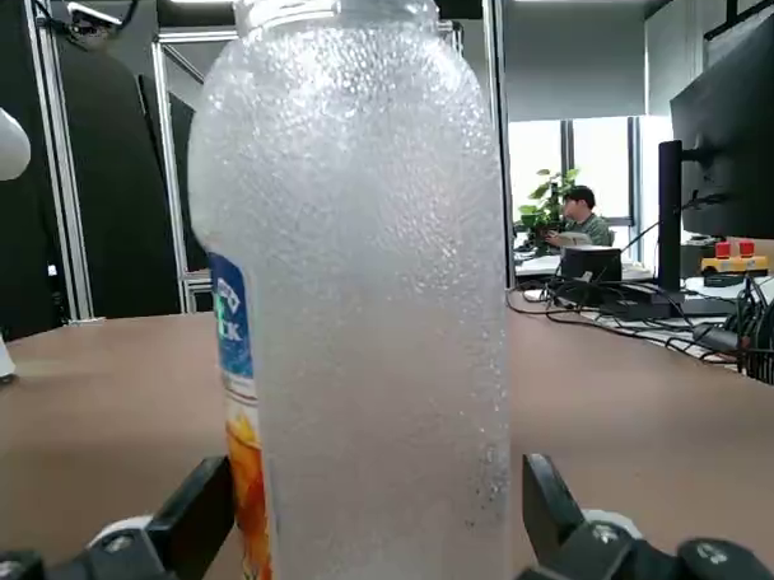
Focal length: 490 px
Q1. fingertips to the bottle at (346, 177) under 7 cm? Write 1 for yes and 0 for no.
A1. 0

